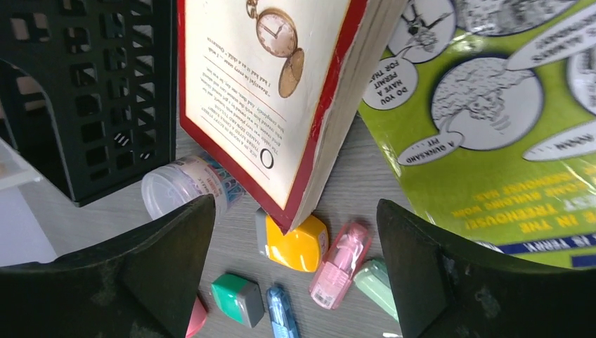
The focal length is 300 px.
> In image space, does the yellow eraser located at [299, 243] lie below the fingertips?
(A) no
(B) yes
(B) yes
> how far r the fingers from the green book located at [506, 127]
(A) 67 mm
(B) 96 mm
(B) 96 mm
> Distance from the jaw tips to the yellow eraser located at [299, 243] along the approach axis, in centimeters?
1.3 cm
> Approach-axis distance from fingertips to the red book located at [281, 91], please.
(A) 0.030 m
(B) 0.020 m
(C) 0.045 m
(C) 0.045 m
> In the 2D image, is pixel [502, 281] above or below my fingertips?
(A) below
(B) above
(A) below
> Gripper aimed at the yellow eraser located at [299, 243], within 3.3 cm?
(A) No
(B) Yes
(A) No
